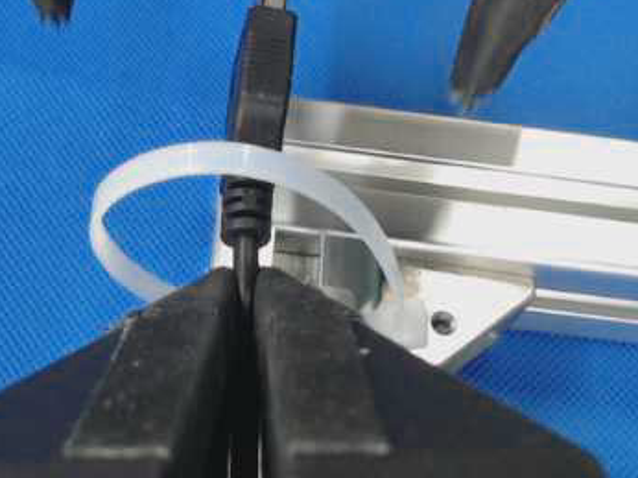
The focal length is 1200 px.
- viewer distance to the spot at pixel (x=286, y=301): 138 millimeters
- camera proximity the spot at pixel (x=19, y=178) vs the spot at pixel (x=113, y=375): the spot at pixel (x=113, y=375)
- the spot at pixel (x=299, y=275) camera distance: 204 millimeters
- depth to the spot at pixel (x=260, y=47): 171 millimeters
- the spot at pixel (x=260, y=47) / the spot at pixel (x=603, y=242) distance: 76 millimeters
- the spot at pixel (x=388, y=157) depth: 214 millimeters
